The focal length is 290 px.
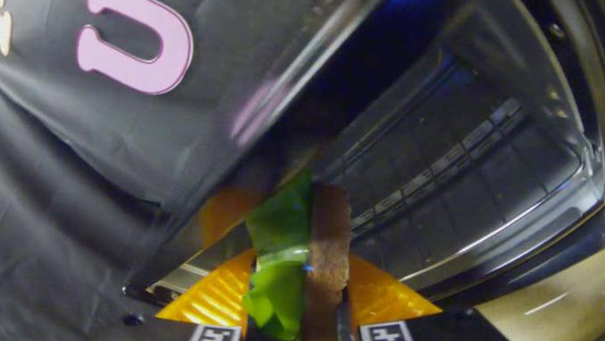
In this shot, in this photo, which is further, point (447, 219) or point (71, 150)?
point (71, 150)

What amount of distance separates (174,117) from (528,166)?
0.70 metres

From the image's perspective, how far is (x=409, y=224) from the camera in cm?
23.0

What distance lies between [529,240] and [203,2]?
1.951 feet

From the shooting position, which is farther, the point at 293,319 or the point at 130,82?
the point at 130,82

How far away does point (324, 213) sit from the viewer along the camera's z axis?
118 mm

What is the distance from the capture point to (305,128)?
6.5 centimetres

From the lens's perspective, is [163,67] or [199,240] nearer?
[199,240]

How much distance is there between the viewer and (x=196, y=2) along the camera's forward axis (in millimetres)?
430

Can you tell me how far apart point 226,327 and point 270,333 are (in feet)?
0.06

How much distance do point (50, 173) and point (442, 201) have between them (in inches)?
36.80

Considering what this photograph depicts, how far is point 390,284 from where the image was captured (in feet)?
0.34

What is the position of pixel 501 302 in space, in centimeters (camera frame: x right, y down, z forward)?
(13.2, 10.8, 14.3)

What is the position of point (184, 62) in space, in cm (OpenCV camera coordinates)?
(-25.0, -25.4, 54.0)

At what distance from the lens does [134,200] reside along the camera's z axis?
77.0 cm

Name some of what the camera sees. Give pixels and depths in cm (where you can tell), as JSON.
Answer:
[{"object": "brown slab", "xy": [329, 243], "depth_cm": 10.9}, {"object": "toaster oven", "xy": [525, 92]}, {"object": "yellowish worktop", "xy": [578, 311]}, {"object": "wire rack", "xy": [435, 163]}]

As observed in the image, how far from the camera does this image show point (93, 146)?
700mm

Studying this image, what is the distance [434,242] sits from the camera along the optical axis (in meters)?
0.20
